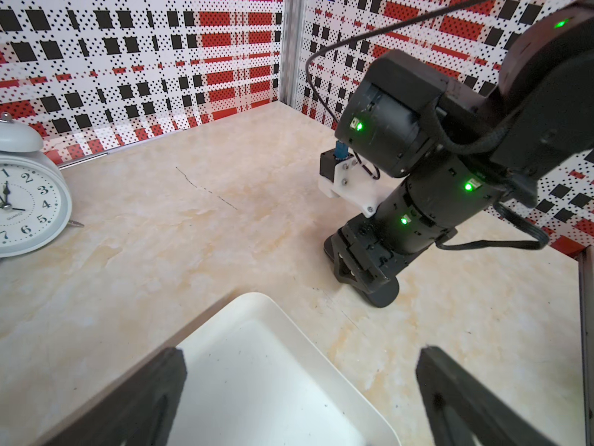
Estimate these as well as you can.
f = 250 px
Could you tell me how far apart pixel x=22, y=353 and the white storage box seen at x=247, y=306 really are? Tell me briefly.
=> ~8.0 inches
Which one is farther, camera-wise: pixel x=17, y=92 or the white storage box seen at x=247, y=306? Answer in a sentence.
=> I think pixel x=17, y=92.
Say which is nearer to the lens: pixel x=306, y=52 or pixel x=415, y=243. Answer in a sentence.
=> Pixel x=415, y=243 is nearer the lens.
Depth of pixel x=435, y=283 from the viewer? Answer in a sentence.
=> It's roughly 13.6 inches from the lens.
